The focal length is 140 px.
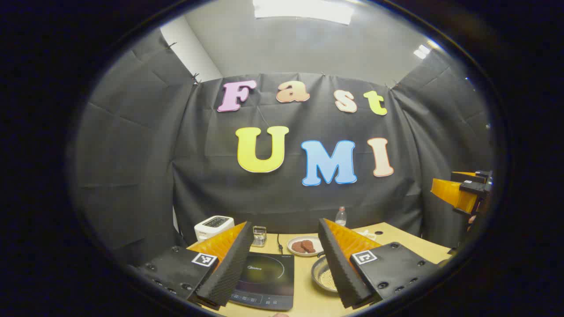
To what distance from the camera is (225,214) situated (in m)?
0.83

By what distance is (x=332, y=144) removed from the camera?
0.90m

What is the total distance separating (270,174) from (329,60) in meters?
2.34

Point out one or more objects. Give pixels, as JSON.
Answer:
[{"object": "table", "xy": [409, 244]}, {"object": "induction cooktop", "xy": [265, 280]}]

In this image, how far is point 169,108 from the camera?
780 mm

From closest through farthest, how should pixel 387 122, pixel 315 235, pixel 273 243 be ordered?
pixel 273 243, pixel 315 235, pixel 387 122

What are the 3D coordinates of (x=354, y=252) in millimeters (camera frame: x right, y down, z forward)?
(50, 72, 67)

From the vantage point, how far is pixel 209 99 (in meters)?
0.97

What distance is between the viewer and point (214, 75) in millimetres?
1795

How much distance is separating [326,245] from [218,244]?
0.09 meters

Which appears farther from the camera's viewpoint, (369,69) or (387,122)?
(369,69)

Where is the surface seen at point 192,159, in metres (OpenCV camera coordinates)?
(-0.657, -0.016, 0.878)

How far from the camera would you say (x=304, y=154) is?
88.8 cm

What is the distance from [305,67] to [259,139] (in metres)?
2.05

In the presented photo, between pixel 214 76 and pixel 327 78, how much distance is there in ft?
6.39

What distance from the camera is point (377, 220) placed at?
0.77m

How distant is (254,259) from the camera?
1.422ft

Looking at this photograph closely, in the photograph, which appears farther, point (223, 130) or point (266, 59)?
point (266, 59)
